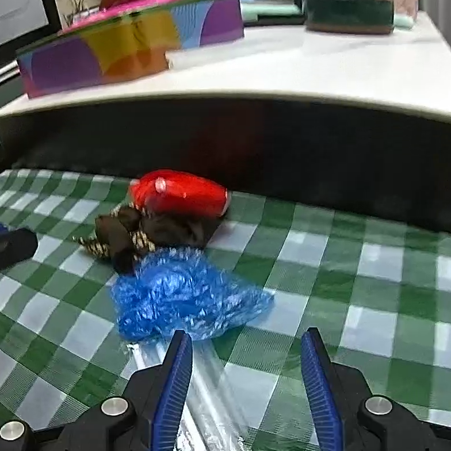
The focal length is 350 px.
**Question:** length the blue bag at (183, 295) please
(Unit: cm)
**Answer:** Judging from the image, the blue bag at (183, 295) is about 9.8 centimeters long.

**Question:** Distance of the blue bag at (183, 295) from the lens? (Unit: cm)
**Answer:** The blue bag at (183, 295) appears at a camera distance of 20.5 centimeters.

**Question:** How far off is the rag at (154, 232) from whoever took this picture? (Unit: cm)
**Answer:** The range from the camera to the rag at (154, 232) is 24.0 centimeters.

